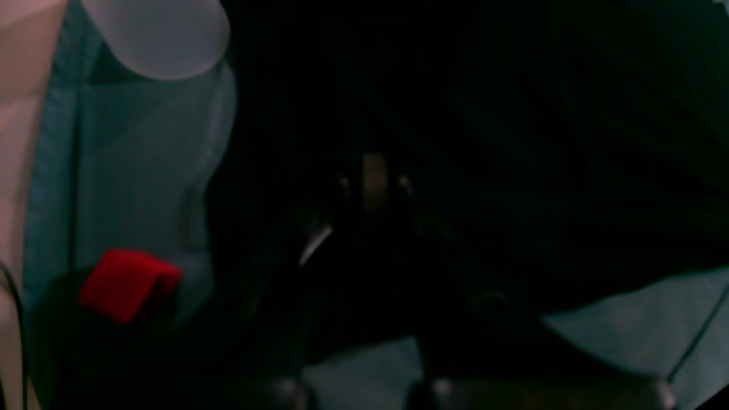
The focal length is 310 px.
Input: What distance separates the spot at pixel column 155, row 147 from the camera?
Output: 20.8 cm.
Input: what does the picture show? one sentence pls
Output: A large dark cloth-like shape covers much of a blue-grey surface, with a red object and a whitish rounded container to its left and dark gripper parts at the bottom.
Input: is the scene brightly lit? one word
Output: No
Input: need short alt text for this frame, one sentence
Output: A dim wrist-camera view of dark fabric on a blue-grey surface, with a small red item and a pale cup-like object on the left.
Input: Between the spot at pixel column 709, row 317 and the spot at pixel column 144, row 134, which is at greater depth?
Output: The spot at pixel column 709, row 317.
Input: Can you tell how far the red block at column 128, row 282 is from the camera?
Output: 16.5 cm.
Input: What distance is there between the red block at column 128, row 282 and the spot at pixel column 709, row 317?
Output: 41.9 cm.
